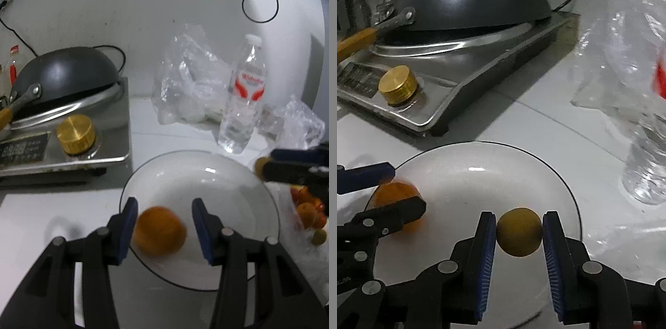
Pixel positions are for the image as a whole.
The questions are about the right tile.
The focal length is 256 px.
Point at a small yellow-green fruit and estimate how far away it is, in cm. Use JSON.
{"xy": [519, 232], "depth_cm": 11.5}
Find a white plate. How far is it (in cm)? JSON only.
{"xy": [555, 187], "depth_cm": 21.0}
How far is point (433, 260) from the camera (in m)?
0.182
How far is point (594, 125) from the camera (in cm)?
31.8
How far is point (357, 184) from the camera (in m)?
0.170
